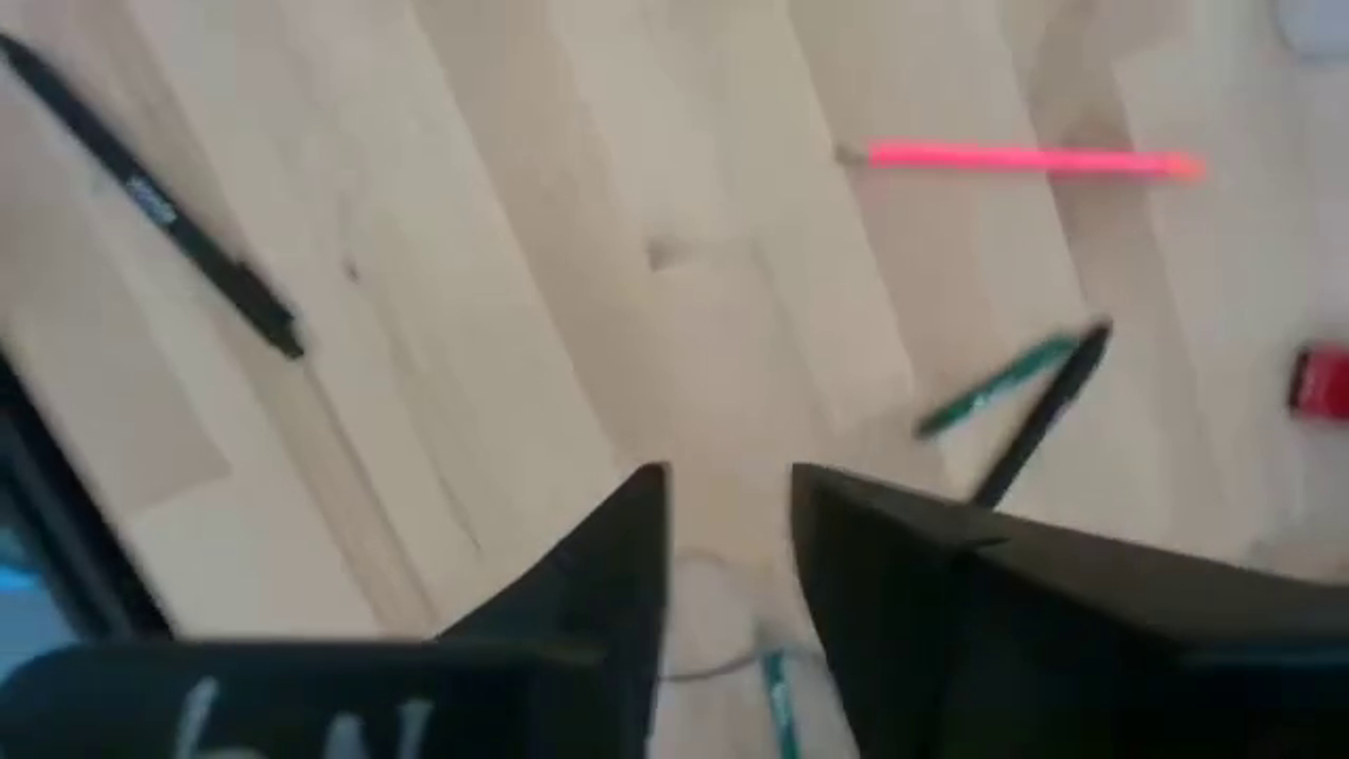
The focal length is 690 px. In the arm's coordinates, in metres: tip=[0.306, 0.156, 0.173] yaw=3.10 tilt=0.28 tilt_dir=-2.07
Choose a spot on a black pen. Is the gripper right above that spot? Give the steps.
Black pen: pixel (237, 281)
Going straight down, the gripper lands at: (638, 377)
Gap right in the image ≈ -0.155 m
Gap up in the image ≈ 0.041 m
Image right, in the arm's axes = (cos(yaw), sin(yaw)) = (cos(3.10), sin(3.10)) = (-0.999, 0.042)
Image up, in the arm's axes = (-sin(yaw), cos(yaw)) = (-0.042, -0.999)
Move = gap right · image right + gap up · image up = -0.155 · (-0.999, 0.042) + 0.041 · (-0.042, -0.999) = (0.153, -0.047) m
Target = tip + move = (0.306, 0.156) + (0.153, -0.047) = (0.459, 0.109) m
Length of the move = √(0.153² + (-0.047)²) = 0.160 m
Lined up (within 0.02 m)? 0.160 ≥ 0.02, so no
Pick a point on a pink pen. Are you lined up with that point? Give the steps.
Pink pen: pixel (888, 150)
Going straight down, the gripper lands at: (638, 377)
Gap right in the image ≈ 0.111 m
Gap up in the image ≈ 0.099 m
Image right, in the arm's axes = (cos(yaw), sin(yaw)) = (cos(3.10), sin(3.10)) = (-0.999, 0.042)
Image up, in the arm's axes = (-sin(yaw), cos(yaw)) = (-0.042, -0.999)
Move = gap right · image right + gap up · image up = 0.111 · (-0.999, 0.042) + 0.099 · (-0.042, -0.999) = (-0.115, -0.094) m
Target = tip + move = (0.306, 0.156) + (-0.115, -0.094) = (0.191, 0.062) m
Length of the move = √((-0.115)² + (-0.094)²) = 0.149 m
Lined up (within 0.02 m)? 0.149 ≥ 0.02, so no
